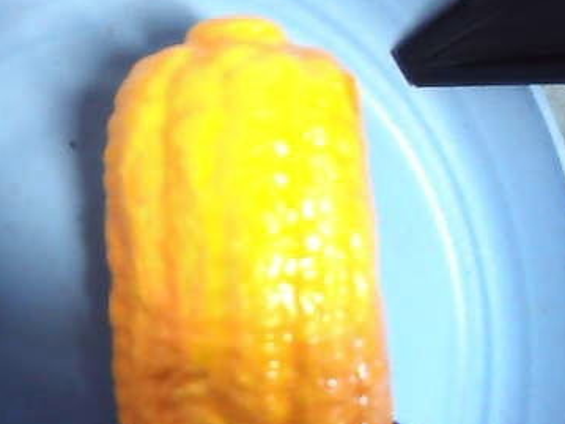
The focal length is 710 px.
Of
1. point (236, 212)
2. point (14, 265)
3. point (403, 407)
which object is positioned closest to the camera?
point (236, 212)

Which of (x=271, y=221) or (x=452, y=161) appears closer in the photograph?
(x=271, y=221)

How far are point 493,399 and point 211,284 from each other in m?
0.116

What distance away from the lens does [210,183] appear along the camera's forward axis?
102mm

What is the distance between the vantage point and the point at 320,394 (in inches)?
3.93

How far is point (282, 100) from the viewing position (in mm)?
106

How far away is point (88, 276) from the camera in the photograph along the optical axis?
142 mm

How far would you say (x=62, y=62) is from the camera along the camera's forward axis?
0.141 meters

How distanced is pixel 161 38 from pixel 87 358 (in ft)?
0.219

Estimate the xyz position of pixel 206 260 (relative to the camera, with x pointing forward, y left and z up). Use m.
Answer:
(0.101, 0.011, -0.007)

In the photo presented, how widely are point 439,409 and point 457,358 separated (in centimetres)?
1.4

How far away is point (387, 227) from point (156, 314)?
0.311ft

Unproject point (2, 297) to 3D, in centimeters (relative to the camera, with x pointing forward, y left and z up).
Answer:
(13.5, 5.4, -1.6)

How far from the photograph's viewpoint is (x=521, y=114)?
0.612ft

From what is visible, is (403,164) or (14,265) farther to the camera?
(403,164)

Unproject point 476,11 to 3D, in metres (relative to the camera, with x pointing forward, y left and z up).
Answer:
(0.163, -0.042, 0.043)

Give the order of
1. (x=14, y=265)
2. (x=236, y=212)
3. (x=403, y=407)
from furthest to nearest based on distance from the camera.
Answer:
(x=403, y=407), (x=14, y=265), (x=236, y=212)

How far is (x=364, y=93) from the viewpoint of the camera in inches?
7.12

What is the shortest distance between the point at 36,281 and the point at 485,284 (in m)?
0.115

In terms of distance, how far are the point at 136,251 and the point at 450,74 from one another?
10.1 cm

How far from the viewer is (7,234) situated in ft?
0.444

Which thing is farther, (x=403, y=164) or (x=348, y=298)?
(x=403, y=164)

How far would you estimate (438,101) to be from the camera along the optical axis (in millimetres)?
186
